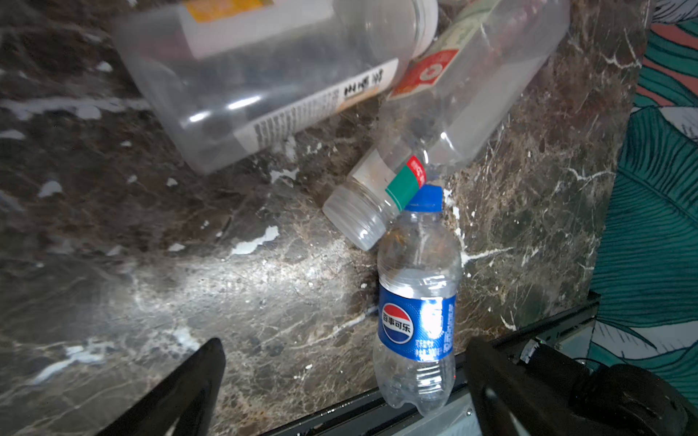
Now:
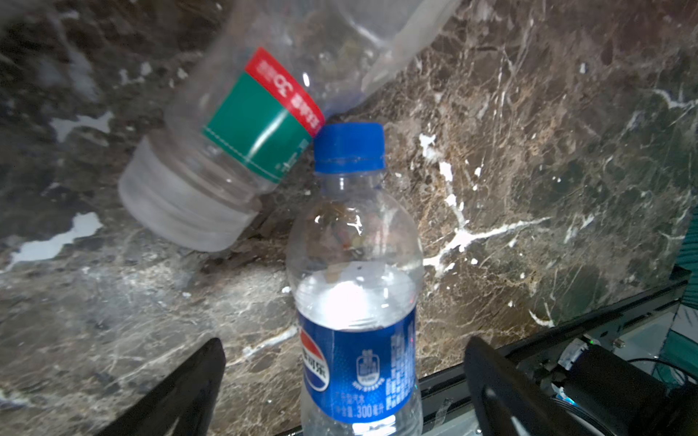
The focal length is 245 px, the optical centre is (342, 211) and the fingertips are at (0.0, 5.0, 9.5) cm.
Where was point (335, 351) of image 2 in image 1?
[418, 314]
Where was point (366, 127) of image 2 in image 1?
[435, 188]
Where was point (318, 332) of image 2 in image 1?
[408, 302]
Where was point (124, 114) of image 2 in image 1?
[304, 170]
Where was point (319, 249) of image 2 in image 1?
[403, 253]
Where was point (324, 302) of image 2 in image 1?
[409, 285]
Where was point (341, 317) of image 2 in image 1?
[420, 293]
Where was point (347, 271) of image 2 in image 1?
[422, 267]
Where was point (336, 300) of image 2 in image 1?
[415, 283]
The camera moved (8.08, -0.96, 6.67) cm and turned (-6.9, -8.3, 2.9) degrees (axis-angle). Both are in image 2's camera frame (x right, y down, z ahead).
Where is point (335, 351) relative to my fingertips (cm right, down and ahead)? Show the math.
Match in image 1: (418, 314)
Lens distortion: small
Without the rotation = (418, 314) rotated by (6.9, 8.3, -2.9) degrees = (459, 281)
Parallax in x = 459 - 335 = 124 px
Pixels from centre = 459 - 342 = 117 px
Depth = (focal length * move right - pixels from centre * move ahead) / parallax = (245 * 8.08 - 117 * 6.67) / 124 = (1979.6 - 780.39) / 124 = 1199.21 / 124 = 9.7 cm
Right of the camera ~ -0.3 cm
Down from the camera ~ 5.2 cm
Offset = (right, down, depth) - fingertips = (-0.3, 5.2, 9.7) - (0.0, 5.0, 9.5) = (-0.3, 0.2, 0.2) cm
Between the fingers? yes
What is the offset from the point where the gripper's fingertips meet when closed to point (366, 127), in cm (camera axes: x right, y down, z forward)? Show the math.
Match in image 1: (435, 188)
Lens distortion: small
Without the rotation = (435, 188) rotated by (6.9, 8.3, -2.9) degrees = (479, 149)
Parallax in x = 479 - 366 = 113 px
Pixels from centre = 479 - 342 = 137 px
Depth = (focal length * move right - pixels from centre * move ahead) / parallax = (245 * 8.08 - 137 * 6.67) / 113 = (1979.6 - 913.79) / 113 = 1065.81 / 113 = 9.4 cm
Right of the camera = (x - centre x) * depth / focal length = (366 - 342) * 9.4 / 245 = 0.9 cm
Down from the camera = (y - centre y) * depth / focal length = (127 - 211) * 9.4 / 245 = -3.2 cm
Offset = (right, down, depth) - fingertips = (0.9, -3.2, 9.4) - (0.0, 5.0, 9.5) = (0.9, -8.2, -0.1) cm
Between the fingers? no
